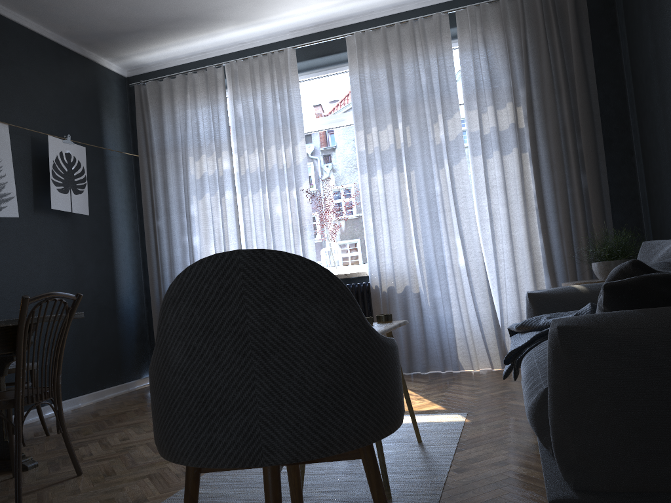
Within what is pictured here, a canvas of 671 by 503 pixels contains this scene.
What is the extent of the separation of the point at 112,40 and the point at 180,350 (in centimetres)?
448

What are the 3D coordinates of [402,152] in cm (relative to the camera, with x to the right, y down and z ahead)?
(52, -85, 458)

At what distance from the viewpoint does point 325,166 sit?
17.1 ft

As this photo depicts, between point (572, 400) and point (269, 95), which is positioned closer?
point (572, 400)

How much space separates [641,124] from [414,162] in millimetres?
1601

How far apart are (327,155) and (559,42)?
2065 millimetres

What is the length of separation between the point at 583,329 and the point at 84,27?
15.5 ft

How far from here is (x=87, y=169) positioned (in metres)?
4.94

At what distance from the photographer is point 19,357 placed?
233 centimetres

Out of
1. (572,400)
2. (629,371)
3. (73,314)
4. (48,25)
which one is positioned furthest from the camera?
(48,25)

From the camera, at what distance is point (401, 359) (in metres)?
4.59

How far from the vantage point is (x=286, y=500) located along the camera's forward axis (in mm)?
2003

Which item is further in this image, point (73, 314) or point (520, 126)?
point (520, 126)

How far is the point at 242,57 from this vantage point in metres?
5.24

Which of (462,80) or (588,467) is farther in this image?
(462,80)

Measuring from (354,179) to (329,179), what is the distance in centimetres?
23

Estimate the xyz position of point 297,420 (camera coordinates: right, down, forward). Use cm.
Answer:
(-8, 34, 122)

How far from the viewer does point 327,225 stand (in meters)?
4.95

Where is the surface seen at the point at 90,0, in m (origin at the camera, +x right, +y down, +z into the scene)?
(-1.80, -1.91, 4.26)

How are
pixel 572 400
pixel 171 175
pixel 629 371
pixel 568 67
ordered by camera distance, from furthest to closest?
1. pixel 171 175
2. pixel 568 67
3. pixel 572 400
4. pixel 629 371

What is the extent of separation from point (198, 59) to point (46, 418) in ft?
10.9

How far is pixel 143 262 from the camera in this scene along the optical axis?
18.1 feet

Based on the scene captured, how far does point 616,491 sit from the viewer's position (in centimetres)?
121
